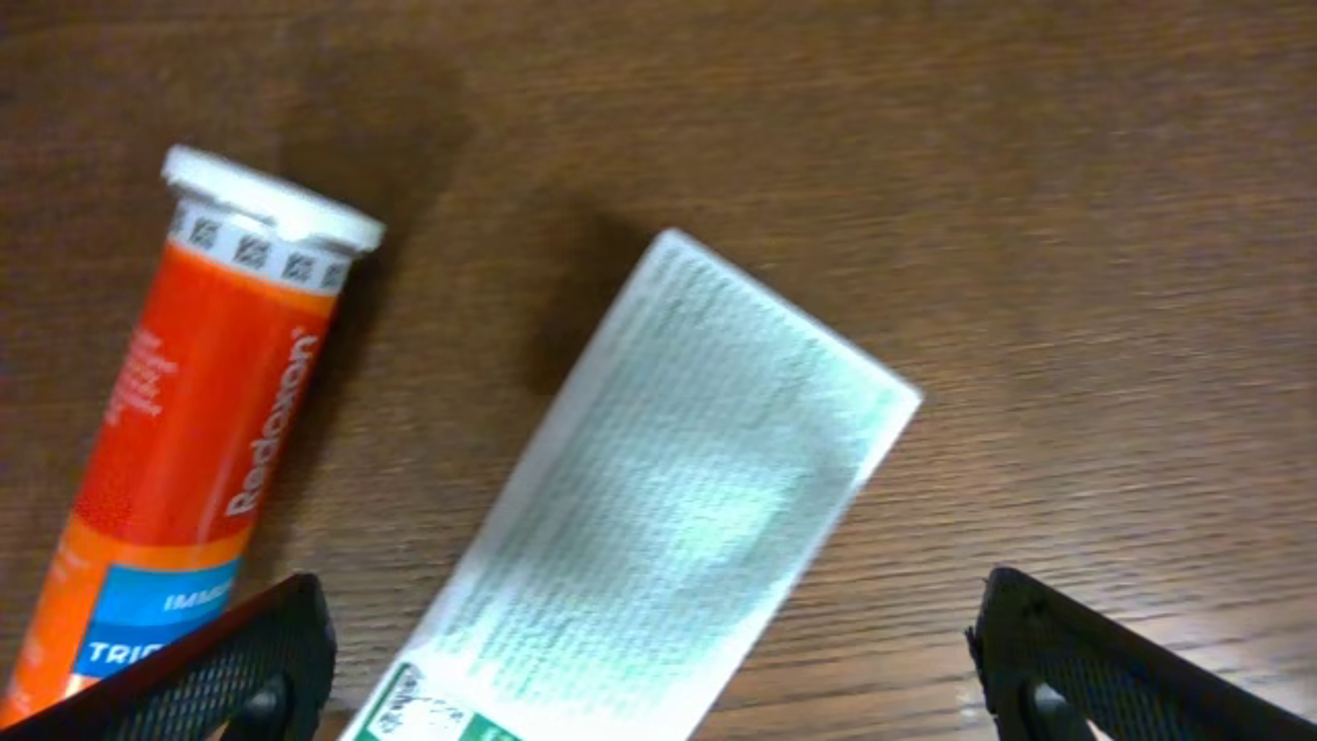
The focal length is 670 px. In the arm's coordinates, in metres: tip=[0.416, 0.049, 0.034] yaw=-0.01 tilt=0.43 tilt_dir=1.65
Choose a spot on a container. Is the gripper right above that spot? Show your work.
Container: at (268, 243)
Where the gripper would land: (658, 571)
Gap right in the picture ~ -0.065 m
Gap up in the picture ~ 0.053 m
Picture right, in the arm's axes = (cos(yaw), sin(yaw)) = (cos(-0.01), sin(-0.01)) = (1.000, -0.010)
Picture up, in the arm's axes = (-sin(yaw), cos(yaw)) = (0.010, 1.000)
Move = gap right * picture right + gap up * picture up = -0.065 * (1.000, -0.010) + 0.053 * (0.010, 1.000) = (-0.064, 0.054) m
Goal = tip + move = (0.416, 0.049) + (-0.064, 0.054) = (0.352, 0.103) m
Length of the move = sqrt((-0.064)**2 + 0.054**2) = 0.084 m
Lined up (within 0.02 m)? 0.084 >= 0.02, so no
